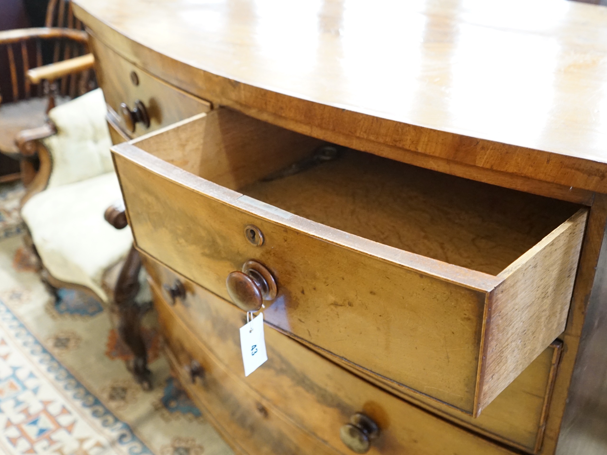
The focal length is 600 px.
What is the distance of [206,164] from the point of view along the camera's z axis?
73cm

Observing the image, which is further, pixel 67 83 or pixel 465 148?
pixel 67 83

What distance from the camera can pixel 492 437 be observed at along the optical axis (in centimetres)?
61

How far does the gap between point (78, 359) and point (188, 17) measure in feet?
3.07

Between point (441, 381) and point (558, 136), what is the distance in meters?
0.22

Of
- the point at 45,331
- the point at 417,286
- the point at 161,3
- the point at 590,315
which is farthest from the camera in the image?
the point at 45,331

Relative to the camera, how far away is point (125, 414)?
1.32 meters

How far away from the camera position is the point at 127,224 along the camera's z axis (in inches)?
42.7

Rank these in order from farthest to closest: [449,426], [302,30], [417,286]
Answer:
[302,30] → [449,426] → [417,286]

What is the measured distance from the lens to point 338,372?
71 cm

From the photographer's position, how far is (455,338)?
435 mm

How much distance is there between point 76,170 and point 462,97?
3.93ft

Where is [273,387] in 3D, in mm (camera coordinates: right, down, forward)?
(-42, 224, 842)

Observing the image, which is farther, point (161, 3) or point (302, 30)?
point (161, 3)

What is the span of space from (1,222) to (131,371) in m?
1.04

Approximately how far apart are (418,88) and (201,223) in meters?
0.25

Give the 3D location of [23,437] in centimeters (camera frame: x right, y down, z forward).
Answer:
(-58, 44, 128)

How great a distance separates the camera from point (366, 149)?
22.5 inches

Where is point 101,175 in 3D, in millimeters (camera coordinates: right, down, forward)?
(-508, -132, 1557)

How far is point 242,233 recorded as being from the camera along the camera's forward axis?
555 mm

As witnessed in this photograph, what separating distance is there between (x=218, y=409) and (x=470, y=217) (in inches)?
24.5

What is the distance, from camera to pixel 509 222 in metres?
0.65

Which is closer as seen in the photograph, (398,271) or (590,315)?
(398,271)
